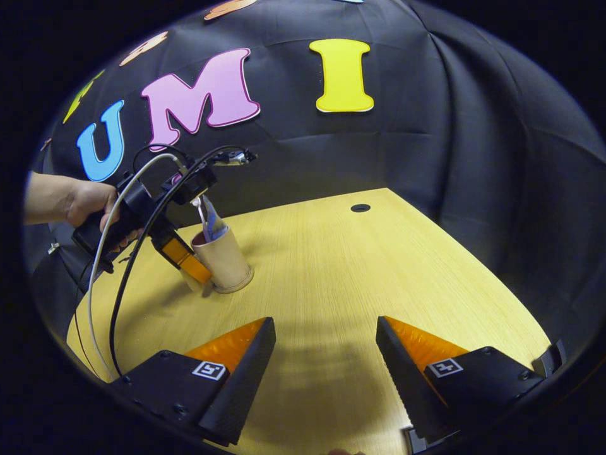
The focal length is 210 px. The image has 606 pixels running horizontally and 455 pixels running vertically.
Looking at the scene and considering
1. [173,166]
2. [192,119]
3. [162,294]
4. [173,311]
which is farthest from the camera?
[173,166]

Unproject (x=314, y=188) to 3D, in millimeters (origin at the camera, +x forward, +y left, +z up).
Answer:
(624, -34, 138)

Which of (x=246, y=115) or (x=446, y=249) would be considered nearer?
(x=446, y=249)

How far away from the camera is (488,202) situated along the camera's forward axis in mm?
451

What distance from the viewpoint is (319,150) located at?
548 mm

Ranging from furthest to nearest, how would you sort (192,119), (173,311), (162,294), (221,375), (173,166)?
(173,166), (192,119), (162,294), (173,311), (221,375)

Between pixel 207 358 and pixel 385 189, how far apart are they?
66.9 cm

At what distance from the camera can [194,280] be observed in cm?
31.1

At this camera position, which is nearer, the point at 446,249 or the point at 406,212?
the point at 446,249

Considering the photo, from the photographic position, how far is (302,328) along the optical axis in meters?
0.229

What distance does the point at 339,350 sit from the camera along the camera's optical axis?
18.8 centimetres

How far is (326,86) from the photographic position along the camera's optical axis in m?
0.431

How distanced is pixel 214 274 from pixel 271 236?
0.630 ft

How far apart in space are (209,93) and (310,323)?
656 mm

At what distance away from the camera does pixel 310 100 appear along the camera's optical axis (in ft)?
1.496

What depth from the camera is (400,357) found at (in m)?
0.080

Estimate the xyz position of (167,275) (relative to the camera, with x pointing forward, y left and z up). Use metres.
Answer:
(0.402, 0.333, -0.127)

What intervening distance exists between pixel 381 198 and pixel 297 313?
18.07 inches

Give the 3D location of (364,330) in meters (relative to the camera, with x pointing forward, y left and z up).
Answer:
(0.206, -0.072, -0.140)

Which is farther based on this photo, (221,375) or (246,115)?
(246,115)

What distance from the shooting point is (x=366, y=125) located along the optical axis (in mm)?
502

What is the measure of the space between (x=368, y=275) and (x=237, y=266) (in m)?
0.221

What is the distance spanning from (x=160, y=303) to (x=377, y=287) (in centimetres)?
40.7
